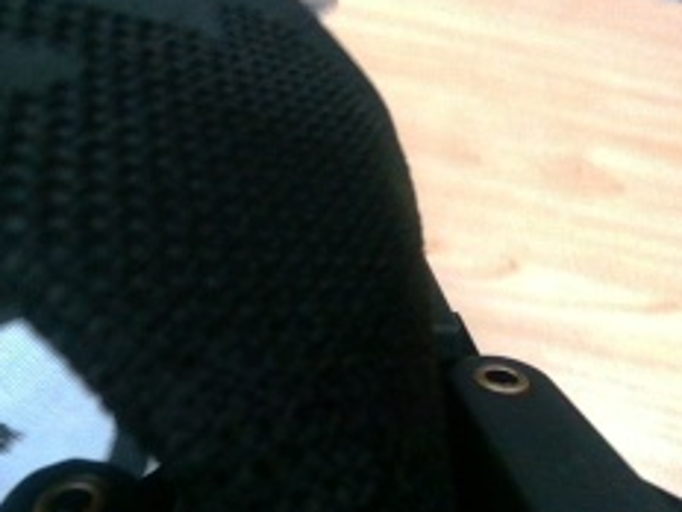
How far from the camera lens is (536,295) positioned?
26.7cm

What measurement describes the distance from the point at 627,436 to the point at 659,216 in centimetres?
11.6

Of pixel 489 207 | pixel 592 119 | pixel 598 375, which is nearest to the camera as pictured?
pixel 598 375

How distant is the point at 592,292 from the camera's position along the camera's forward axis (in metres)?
0.271

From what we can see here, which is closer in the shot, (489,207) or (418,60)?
(489,207)

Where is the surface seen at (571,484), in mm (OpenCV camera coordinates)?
(22, 21, 62)

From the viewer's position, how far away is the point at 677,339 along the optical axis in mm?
262

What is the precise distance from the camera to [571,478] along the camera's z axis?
0.063 m

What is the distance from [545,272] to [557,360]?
0.041m

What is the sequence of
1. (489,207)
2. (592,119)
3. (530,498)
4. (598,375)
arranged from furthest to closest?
(592,119)
(489,207)
(598,375)
(530,498)

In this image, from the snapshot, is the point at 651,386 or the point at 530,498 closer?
the point at 530,498

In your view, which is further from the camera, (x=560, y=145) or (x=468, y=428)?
(x=560, y=145)

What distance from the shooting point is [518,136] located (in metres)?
0.326

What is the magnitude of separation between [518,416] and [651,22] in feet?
1.329

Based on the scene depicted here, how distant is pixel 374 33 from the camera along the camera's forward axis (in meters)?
0.367

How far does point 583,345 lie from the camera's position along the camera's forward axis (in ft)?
0.835

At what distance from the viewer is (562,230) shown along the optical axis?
11.44 inches

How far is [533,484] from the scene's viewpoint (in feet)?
0.204

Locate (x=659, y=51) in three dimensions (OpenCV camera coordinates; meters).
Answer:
(0.185, -0.119, 0.386)

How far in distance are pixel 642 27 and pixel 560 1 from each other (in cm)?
5.1

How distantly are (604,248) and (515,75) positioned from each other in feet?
0.395

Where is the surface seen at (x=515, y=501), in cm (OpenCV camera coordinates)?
(1.6, 2.3, 6.2)

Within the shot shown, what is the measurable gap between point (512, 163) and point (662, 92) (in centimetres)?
11.3
